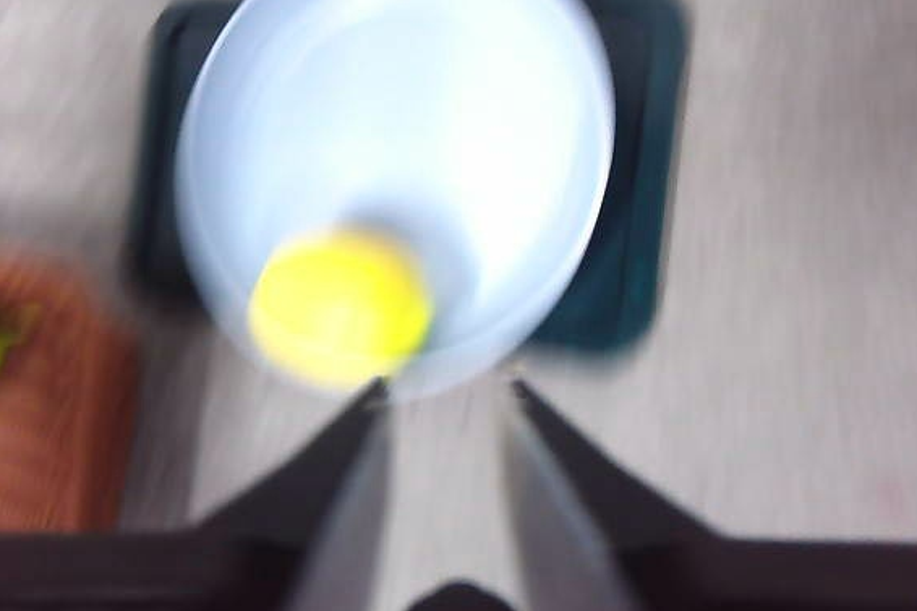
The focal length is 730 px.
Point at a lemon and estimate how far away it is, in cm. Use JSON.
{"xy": [341, 305], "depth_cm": 27.0}
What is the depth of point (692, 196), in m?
0.285
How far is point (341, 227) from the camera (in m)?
0.332
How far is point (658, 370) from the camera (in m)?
0.285
